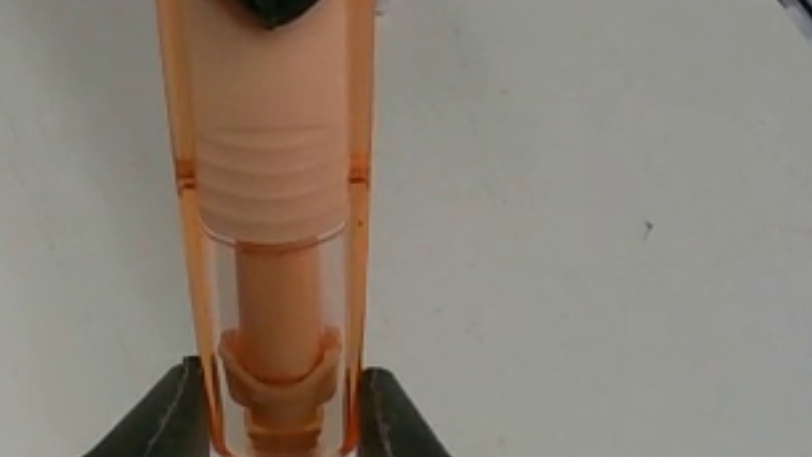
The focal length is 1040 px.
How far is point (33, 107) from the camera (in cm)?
40.1
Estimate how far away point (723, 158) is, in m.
0.494
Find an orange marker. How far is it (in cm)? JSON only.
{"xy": [269, 107], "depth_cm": 12.0}
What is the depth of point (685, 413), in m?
0.422
